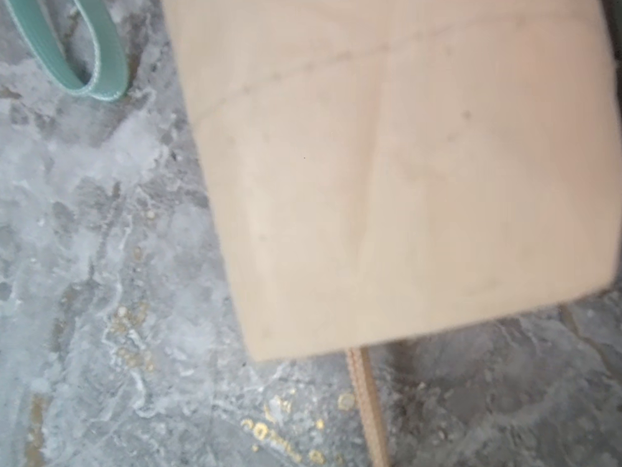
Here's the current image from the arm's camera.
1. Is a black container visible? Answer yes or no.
No
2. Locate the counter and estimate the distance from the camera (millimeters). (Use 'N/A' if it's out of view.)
(13, 356), 129 mm
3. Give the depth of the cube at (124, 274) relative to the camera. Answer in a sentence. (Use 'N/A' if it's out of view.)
N/A
